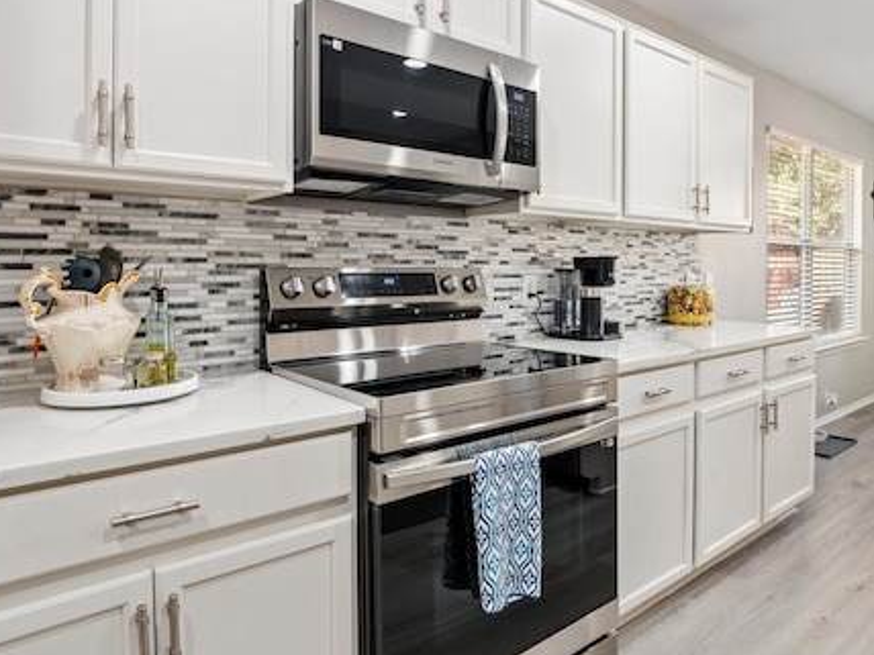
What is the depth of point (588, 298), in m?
2.62
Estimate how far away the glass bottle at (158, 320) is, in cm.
156.0
